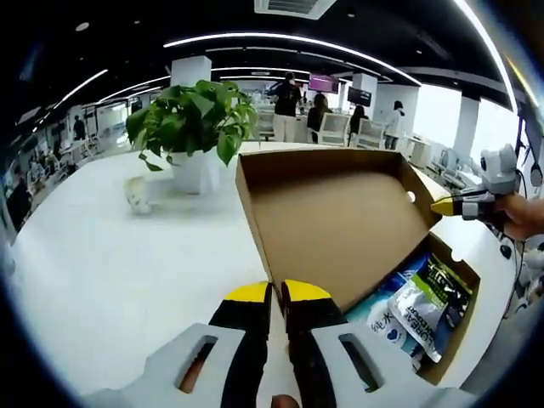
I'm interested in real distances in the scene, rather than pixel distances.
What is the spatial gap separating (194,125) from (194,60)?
553.3cm

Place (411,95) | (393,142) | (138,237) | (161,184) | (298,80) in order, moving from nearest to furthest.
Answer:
(138,237), (161,184), (393,142), (411,95), (298,80)

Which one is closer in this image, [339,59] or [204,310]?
[204,310]

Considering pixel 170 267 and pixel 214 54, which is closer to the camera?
pixel 170 267

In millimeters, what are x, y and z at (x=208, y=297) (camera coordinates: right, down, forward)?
(-102, 139, 221)

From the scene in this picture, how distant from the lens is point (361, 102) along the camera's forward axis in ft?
10.31

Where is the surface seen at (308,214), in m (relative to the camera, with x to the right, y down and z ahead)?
(0.031, 0.013, 0.188)

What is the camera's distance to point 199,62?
11.835 ft

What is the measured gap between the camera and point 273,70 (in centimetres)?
513.8

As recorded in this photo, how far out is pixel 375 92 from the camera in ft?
16.00

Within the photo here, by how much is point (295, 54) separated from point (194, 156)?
230.68 inches

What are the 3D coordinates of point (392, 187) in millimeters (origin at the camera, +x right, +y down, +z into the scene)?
(194, -26, 261)

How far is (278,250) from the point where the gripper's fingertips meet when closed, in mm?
37

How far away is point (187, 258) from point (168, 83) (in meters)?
6.04

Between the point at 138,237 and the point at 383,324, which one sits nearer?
the point at 383,324

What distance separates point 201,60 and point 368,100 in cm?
459.9

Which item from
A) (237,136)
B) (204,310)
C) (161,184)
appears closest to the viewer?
(204,310)

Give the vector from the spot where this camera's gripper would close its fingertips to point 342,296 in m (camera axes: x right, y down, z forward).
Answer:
(0.063, 0.037, 0.019)

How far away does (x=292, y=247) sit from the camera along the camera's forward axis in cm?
16.5

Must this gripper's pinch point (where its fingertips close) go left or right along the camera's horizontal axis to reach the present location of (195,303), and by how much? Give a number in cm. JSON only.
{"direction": "left", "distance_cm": 11.8}

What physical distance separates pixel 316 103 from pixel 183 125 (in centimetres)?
269.0

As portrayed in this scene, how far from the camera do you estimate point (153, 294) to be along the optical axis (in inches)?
7.96

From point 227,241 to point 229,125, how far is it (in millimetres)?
285

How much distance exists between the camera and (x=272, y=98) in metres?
2.61

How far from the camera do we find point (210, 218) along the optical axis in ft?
1.23

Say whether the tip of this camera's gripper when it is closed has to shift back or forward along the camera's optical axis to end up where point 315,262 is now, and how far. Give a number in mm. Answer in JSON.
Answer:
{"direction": "forward", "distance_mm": 36}

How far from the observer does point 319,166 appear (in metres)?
0.22
